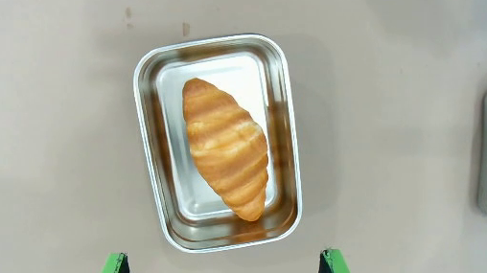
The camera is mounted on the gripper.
[INFO] the golden-brown ridged croissant roll at (226, 147) breadth (m): 0.07
[INFO] the golden-brown ridged croissant roll at (226, 147) camera range (m): 0.30
[INFO] the golden-brown ridged croissant roll at (226, 147) overall length (m): 0.13
